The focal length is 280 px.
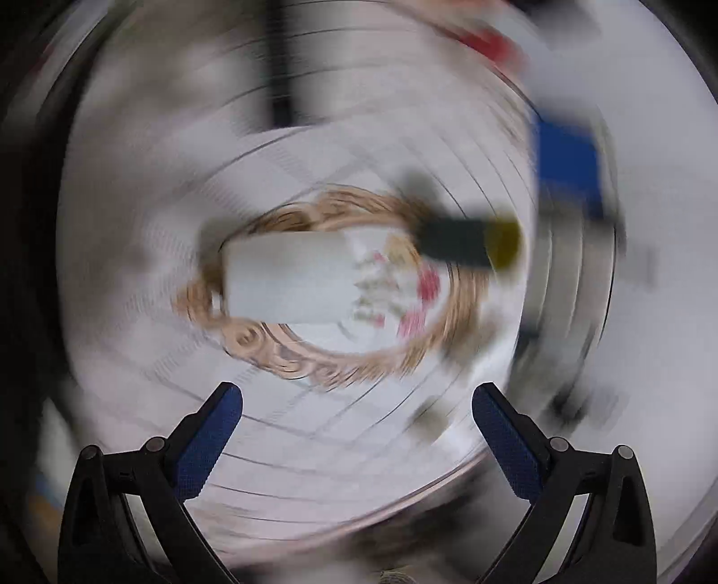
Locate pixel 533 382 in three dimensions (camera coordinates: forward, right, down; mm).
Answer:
(1826, 1417, 617)

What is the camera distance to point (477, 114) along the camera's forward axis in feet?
1.029

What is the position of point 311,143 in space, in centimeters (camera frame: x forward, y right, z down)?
(22.8, -4.3, -15.2)

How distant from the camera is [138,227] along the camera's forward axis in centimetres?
17.3

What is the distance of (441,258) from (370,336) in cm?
12.5

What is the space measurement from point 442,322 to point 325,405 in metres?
0.193

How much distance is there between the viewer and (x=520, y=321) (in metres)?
0.497

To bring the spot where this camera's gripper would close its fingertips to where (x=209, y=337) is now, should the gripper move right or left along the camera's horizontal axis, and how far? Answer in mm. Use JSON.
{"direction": "left", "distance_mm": 137}

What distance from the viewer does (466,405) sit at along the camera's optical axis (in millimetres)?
475

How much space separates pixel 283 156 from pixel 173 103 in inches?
4.81

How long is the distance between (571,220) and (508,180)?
0.819 m

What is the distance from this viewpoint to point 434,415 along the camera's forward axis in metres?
0.393

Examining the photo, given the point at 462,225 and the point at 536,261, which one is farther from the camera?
the point at 536,261

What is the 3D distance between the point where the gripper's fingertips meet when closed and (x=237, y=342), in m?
0.163

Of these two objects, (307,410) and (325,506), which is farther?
(325,506)

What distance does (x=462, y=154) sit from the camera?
0.317m

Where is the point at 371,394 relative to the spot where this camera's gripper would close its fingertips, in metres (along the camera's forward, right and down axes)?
(0.215, 0.018, 0.078)

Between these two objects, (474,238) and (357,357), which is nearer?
(474,238)

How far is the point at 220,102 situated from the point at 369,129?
15.4 centimetres

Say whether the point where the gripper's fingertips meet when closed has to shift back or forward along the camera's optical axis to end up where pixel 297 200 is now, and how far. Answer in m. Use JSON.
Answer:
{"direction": "forward", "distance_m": 0.109}

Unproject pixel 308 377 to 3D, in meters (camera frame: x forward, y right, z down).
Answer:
(0.293, -0.052, 0.079)

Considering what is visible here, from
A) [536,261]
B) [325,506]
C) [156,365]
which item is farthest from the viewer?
[536,261]

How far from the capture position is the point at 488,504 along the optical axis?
2036 mm

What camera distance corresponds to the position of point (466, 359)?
0.363 m

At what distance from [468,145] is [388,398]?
1.220 ft

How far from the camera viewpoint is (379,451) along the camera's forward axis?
388mm

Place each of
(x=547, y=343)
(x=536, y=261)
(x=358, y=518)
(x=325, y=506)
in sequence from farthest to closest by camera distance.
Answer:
(x=547, y=343)
(x=536, y=261)
(x=358, y=518)
(x=325, y=506)
